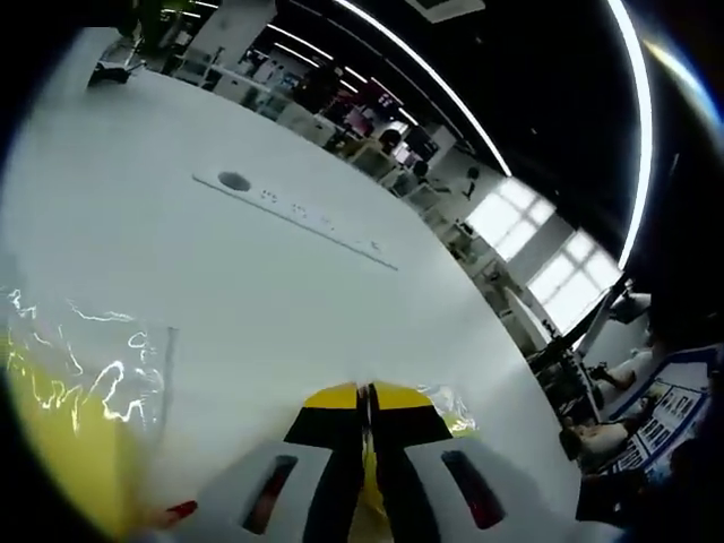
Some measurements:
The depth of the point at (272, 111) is 2119 millimetres.
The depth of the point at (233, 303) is 131 millimetres.
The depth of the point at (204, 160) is 216 millimetres.
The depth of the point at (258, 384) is 106 millimetres.
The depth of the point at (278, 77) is 3616 millimetres.
